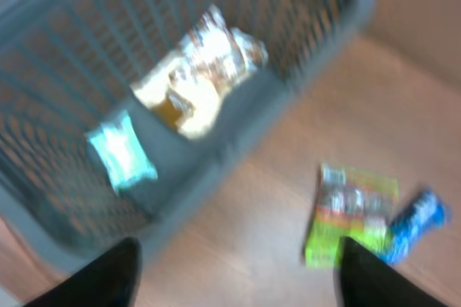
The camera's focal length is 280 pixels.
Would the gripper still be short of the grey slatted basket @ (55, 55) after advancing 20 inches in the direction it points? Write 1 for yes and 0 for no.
0
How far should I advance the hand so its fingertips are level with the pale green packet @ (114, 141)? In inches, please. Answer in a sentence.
The forward offset of the pale green packet @ (114, 141) from the gripper's fingertips along the gripper's axis is 14.8 inches.
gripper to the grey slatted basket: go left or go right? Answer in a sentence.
In the photo, the grey slatted basket is found to the left of the gripper.
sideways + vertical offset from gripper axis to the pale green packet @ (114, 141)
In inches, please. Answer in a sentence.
The sideways and vertical offset from the gripper's axis to the pale green packet @ (114, 141) is 8.3 inches left and 4.8 inches down.
